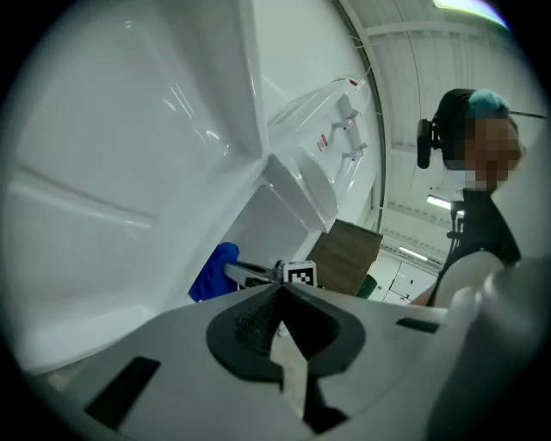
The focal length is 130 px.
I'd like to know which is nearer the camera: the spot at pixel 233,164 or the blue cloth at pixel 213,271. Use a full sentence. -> Comparing how far the spot at pixel 233,164 and the blue cloth at pixel 213,271 are from the camera, the nearer is the spot at pixel 233,164.
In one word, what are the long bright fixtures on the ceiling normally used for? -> Lighting
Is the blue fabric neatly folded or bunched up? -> The blue fabric is bunched up.
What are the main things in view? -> A glossy white appliance-like object, a piece of blue fabric, a gripper, a black-and-white square marker, a person and a ceiling with lights are in view.
